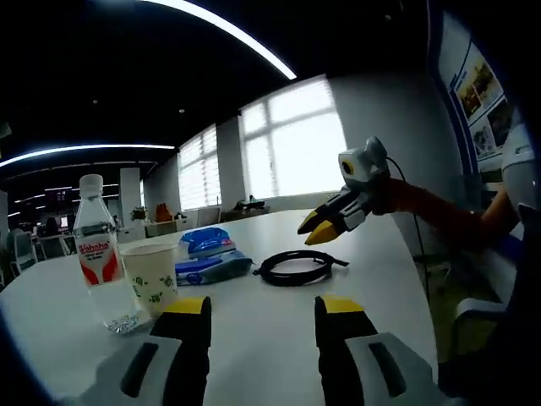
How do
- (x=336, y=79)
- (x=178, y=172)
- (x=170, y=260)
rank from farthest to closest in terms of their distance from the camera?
(x=178, y=172), (x=336, y=79), (x=170, y=260)

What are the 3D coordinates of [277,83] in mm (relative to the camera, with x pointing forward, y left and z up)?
(2754, -182, 2455)

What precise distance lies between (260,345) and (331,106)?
296.7 cm

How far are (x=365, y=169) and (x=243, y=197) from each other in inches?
130.02

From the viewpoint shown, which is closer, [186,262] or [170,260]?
[170,260]

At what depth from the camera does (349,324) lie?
0.07 meters

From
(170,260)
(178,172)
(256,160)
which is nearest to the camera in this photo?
(170,260)

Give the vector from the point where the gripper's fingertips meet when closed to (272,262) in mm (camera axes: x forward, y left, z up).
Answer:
(217, -11, -49)

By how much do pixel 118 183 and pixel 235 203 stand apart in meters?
3.89

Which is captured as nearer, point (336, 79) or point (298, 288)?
point (298, 288)

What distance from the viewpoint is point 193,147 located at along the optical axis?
4.37 metres

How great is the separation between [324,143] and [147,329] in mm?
2823

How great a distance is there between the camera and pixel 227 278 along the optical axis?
29.2cm

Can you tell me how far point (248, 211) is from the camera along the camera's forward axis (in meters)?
2.92

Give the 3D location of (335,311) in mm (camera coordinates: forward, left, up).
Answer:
(82, -37, -55)

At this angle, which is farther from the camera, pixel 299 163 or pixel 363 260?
pixel 299 163

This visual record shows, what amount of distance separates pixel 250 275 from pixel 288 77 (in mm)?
2972

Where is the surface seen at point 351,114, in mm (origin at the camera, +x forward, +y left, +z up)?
(2110, -1210, 1419)

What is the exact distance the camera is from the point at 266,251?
0.44 m

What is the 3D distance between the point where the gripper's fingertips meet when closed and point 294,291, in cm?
12.9

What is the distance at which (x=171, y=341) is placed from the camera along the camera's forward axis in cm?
5.2

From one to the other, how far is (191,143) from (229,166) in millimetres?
1836

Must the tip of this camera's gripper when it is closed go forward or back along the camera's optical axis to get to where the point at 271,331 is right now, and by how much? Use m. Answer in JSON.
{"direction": "forward", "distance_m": 0.025}

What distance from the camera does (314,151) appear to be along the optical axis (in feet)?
8.58

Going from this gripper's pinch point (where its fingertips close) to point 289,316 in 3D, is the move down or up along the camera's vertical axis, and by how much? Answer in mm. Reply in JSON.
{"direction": "down", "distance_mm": 66}

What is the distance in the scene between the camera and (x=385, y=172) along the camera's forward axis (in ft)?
0.77

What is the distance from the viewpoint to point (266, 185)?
321.4 centimetres
